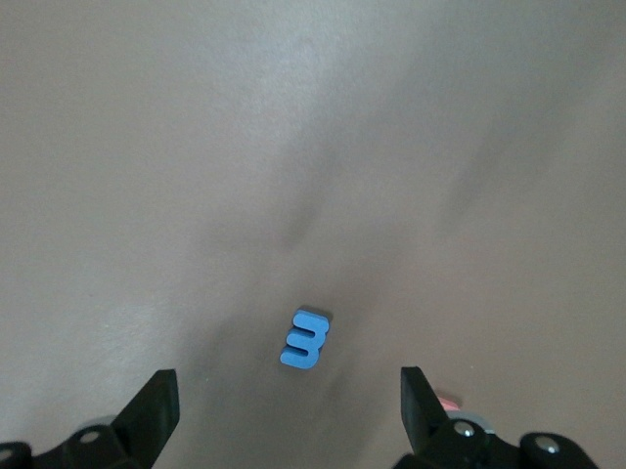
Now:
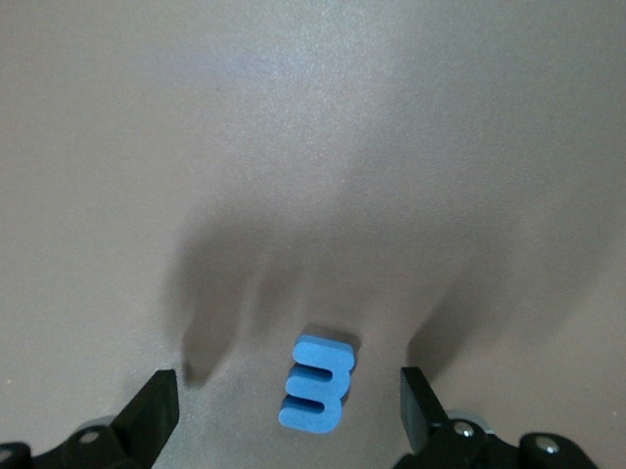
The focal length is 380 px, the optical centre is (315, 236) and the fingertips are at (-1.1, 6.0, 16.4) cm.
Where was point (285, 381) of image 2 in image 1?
[285, 336]
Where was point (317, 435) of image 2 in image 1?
[302, 369]
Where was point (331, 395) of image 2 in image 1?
[313, 346]
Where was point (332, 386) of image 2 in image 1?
[314, 341]
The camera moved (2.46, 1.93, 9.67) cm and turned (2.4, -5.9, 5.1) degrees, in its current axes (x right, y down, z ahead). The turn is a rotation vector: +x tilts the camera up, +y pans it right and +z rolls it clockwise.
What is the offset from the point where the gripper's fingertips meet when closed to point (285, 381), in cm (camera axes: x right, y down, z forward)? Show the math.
In image 1: (285, 336)
Lens distortion: small
Without the rotation = (285, 336) rotated by (-2.4, 5.9, -5.1) degrees = (334, 354)
Parallax in x = 334 - 285 = 49 px
Pixels from centre = 334 - 315 = 19 px
Depth = (focal length × move right - pixels from centre × move ahead) / parallax = (380 × 2.46 - 19 × 9.67) / 49 = (934.8 - 183.73) / 49 = 751.07 / 49 = 15.3 cm
Right of the camera = (x - centre x) × depth / focal length = (285 - 315) × 15.3 / 380 = -1.2 cm
Down from the camera = (y - centre y) × depth / focal length = (381 - 236) × 15.3 / 380 = 5.8 cm
Offset = (right, down, depth) - fingertips = (-1.2, 5.8, 15.3) - (-1.1, 6.0, 16.4) = (-0.1, -0.2, -1.1) cm
Between the fingers? yes
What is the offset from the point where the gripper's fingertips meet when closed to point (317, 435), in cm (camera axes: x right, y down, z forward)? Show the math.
In image 1: (302, 369)
Lens distortion: small
Without the rotation = (302, 369) rotated by (-2.4, 5.9, -5.1) degrees = (354, 387)
Parallax in y = 387 - 435 = -48 px
Pixels from centre = 387 - 236 = 151 px
Depth = (focal length × move down - pixels from centre × move ahead) / parallax = (380 × 1.93 - 151 × 9.67) / (-48) = (733.4 - 1460.17) / (-48) = -726.77 / (-48) = 15.1 cm
Right of the camera = (x - centre x) × depth / focal length = (317 - 315) × 15.1 / 380 = 0.1 cm
Down from the camera = (y - centre y) × depth / focal length = (435 - 236) × 15.1 / 380 = 7.9 cm
Offset = (right, down, depth) - fingertips = (0.1, 7.9, 15.1) - (-1.1, 6.0, 16.4) = (1.2, 1.9, -1.3) cm
Between the fingers? no
